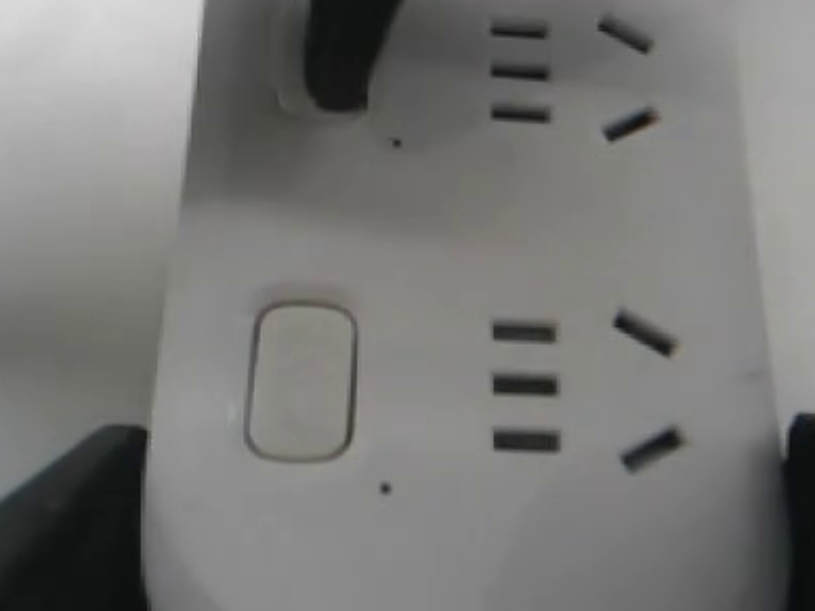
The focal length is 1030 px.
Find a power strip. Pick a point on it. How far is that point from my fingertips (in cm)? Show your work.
Where the fingertips would meet: at (471, 537), depth ≈ 12.0 cm
Power strip: at (463, 471), depth ≈ 10.8 cm
Forward = object depth − fingertip depth = 10.8 − 12.0 = -1.2 cm
Right of the fingertips ≈ -0.1 cm
Down from the fingertips ≈ -1.0 cm
Straight-line distance = √(forward² + right² + down²) = √((-1.2)² + (-0.1)² + (-1.0)²) = 1.6 cm
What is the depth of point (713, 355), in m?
0.117
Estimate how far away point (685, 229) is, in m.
0.123
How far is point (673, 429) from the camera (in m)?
0.114
